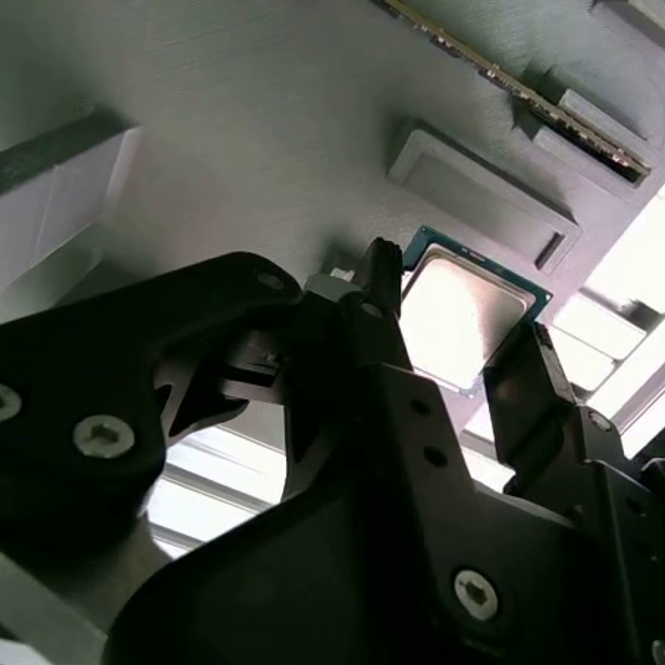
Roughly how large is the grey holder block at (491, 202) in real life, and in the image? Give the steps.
True span ≈ 5.7 cm
Edge pixels: (403, 148), (568, 249)
Apparent span = √((568 - 403)² + (249 - 148)²) = 193 px
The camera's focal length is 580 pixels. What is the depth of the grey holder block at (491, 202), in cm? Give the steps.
Depth = focal length × true span / apparent span = 580 × 5.7 / 193 = 17.1 cm
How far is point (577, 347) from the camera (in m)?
0.21
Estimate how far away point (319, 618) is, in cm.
6.0
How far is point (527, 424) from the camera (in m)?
0.14
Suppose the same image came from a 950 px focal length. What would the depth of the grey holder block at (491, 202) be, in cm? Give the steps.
Depth = focal length × true span / apparent span = 950 × 5.7 / 193 = 28.1 cm
